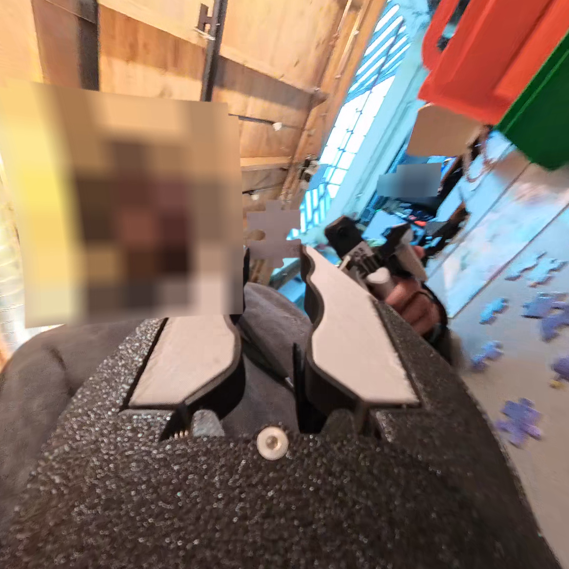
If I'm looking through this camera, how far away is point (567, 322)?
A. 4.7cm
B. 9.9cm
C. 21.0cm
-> C
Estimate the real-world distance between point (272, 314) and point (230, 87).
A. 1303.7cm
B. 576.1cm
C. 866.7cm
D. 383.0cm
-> D
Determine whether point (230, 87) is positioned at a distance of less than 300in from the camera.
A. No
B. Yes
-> B
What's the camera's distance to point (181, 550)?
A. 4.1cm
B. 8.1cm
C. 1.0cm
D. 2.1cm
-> A
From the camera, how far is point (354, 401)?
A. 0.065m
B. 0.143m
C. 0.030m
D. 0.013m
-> A
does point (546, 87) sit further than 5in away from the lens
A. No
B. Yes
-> B
